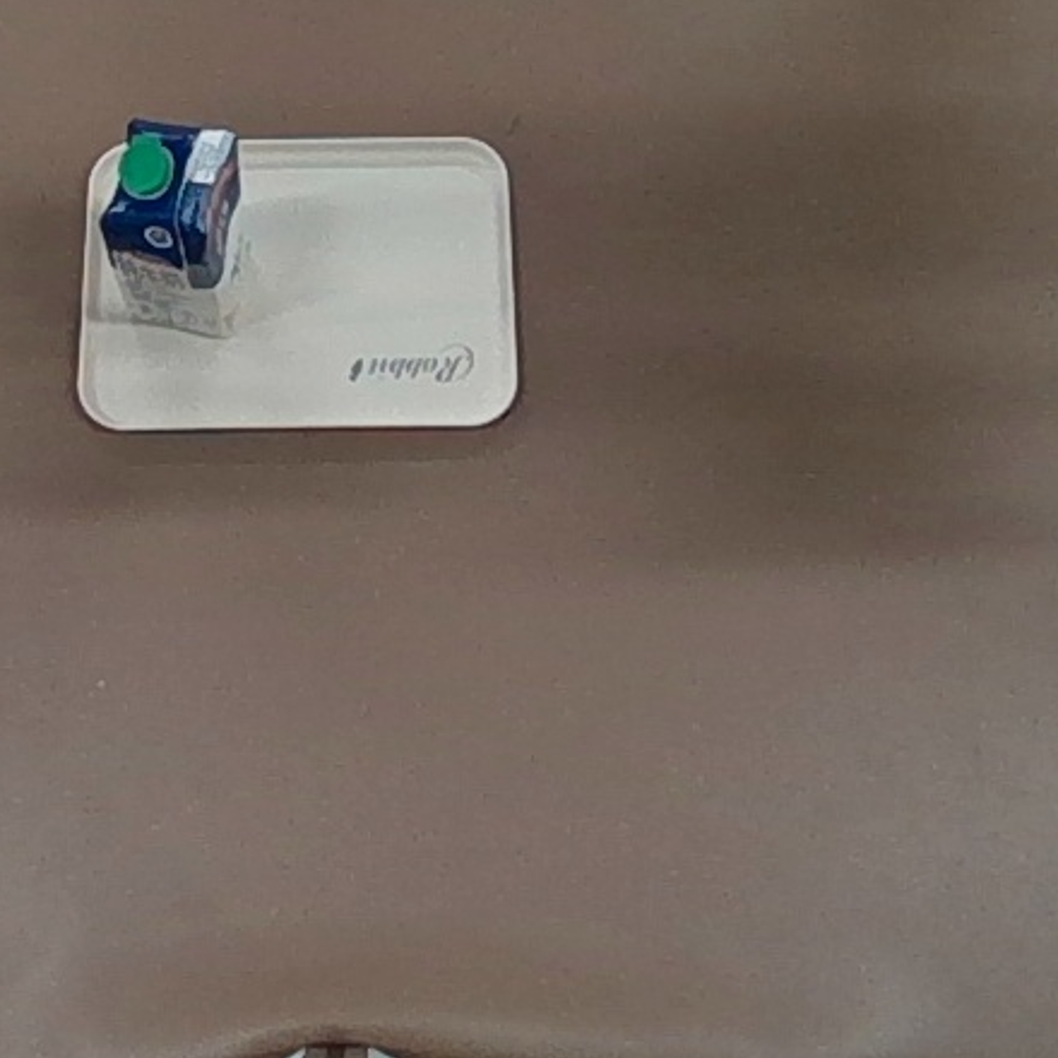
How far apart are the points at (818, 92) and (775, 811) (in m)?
0.520
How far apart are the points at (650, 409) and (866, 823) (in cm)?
29.7
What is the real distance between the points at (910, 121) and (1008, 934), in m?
0.560
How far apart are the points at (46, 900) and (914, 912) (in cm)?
54.2
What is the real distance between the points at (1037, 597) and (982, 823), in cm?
15.4
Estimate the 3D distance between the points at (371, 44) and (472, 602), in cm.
43.0
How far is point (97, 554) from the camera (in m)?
1.076
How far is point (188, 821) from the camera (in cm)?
101.3
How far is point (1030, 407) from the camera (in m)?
1.096
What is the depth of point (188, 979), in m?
0.976
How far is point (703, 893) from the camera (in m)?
0.993
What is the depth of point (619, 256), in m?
1.154
